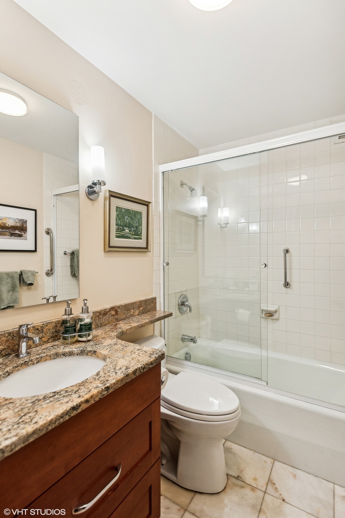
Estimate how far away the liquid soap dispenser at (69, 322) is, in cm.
120.3
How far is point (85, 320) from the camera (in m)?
1.204
